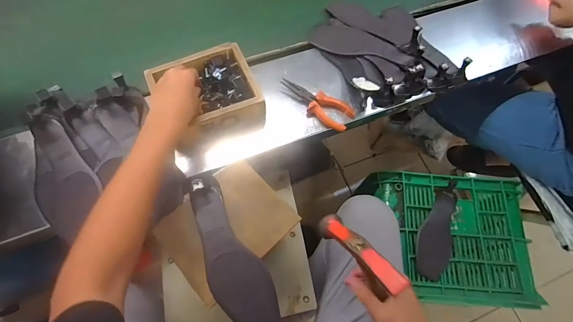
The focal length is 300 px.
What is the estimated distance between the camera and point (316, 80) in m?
0.632

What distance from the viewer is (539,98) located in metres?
0.724

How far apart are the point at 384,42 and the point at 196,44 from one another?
1.464 feet

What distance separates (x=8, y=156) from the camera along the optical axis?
0.523 meters

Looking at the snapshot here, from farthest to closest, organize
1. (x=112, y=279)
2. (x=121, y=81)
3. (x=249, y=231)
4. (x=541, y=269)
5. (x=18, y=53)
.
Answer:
(x=541, y=269), (x=18, y=53), (x=121, y=81), (x=249, y=231), (x=112, y=279)

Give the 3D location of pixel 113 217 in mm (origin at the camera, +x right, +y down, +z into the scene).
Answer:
(-198, 65, 342)

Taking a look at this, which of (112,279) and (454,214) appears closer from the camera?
(112,279)

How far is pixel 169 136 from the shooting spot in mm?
426

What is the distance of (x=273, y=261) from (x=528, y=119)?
69.1cm

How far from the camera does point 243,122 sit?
55.4cm

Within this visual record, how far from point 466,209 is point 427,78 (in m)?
0.363

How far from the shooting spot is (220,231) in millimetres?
462

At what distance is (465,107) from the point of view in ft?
2.706

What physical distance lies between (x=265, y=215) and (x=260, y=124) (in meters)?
0.185

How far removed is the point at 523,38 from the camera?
71.1 centimetres

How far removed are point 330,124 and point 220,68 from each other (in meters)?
0.236

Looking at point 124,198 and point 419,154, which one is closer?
point 124,198

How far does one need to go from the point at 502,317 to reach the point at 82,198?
1.575m

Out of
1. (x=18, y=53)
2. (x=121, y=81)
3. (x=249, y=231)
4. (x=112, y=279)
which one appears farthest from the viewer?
(x=18, y=53)

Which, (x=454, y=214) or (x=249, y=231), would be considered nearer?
(x=249, y=231)

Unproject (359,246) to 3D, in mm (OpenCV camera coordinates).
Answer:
(88, 103, 361)

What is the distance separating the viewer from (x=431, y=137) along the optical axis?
3.982 feet

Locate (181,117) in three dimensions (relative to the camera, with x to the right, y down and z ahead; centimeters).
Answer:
(-15.8, -6.6, 44.8)
